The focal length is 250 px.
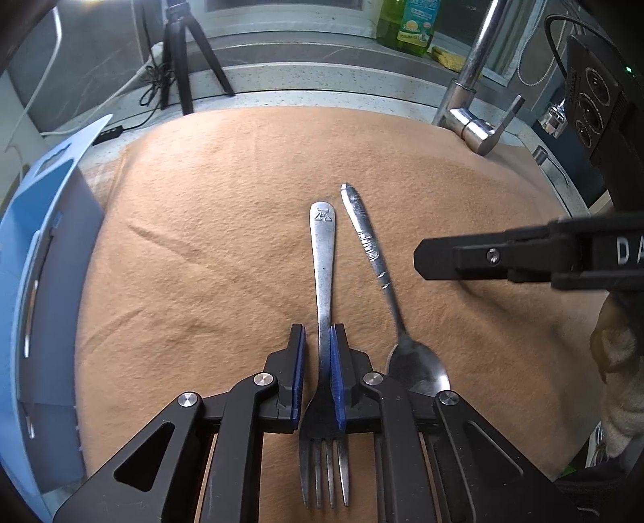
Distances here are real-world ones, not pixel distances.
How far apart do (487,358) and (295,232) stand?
0.492ft

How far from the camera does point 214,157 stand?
0.581 ft

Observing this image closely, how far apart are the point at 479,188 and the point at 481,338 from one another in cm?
14.6

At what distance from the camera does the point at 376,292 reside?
14.1 cm

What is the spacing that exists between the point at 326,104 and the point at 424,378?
35.8 centimetres

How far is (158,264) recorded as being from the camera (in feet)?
0.44

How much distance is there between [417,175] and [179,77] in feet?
1.01

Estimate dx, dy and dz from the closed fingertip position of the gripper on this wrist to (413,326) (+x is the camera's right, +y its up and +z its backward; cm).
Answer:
(5.6, 0.0, -0.3)

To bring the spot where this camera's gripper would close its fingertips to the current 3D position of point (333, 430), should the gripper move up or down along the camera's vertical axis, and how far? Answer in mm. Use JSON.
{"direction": "down", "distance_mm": 43}

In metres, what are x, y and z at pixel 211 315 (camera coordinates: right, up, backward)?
(-0.058, -0.026, -0.125)

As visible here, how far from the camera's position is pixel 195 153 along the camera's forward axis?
0.581ft

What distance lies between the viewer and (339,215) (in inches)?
6.41

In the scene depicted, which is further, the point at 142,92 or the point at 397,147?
the point at 142,92

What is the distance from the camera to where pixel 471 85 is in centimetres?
19.4

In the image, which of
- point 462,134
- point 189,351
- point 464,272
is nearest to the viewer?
point 464,272

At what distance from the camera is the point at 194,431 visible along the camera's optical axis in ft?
0.18

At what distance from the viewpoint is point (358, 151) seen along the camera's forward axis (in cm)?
19.4

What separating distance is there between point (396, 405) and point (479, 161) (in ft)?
0.89

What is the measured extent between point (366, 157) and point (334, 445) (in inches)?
8.05

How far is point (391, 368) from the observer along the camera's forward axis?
121 millimetres

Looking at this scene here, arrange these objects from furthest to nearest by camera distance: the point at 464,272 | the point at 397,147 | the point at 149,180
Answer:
the point at 397,147
the point at 149,180
the point at 464,272

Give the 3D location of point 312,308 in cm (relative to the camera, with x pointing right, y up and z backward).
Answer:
(-0.3, -2.3, -13.4)

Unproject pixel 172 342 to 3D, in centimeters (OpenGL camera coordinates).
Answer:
(-8.0, -4.2, -11.6)

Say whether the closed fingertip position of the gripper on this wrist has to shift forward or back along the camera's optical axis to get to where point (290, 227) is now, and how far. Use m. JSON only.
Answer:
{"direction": "forward", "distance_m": 0.025}

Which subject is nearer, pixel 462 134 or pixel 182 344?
pixel 182 344

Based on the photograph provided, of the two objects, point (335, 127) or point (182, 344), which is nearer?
point (182, 344)

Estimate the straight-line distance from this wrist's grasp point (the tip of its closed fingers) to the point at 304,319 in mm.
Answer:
10
